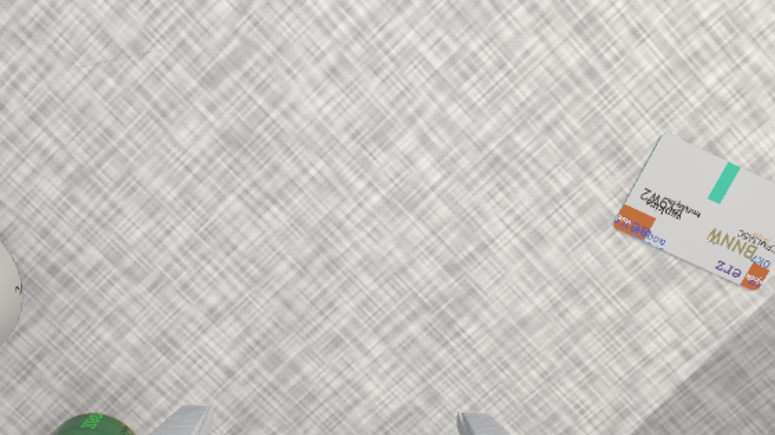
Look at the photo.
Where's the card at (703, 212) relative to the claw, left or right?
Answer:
Hmm, right.
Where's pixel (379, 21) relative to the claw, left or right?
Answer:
Hmm, right.
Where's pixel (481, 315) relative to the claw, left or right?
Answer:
Hmm, right.
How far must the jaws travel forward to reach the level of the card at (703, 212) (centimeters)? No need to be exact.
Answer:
15 centimeters more.
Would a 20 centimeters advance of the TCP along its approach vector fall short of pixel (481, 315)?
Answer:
No.
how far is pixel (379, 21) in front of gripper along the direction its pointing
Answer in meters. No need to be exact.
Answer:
0.15 meters.
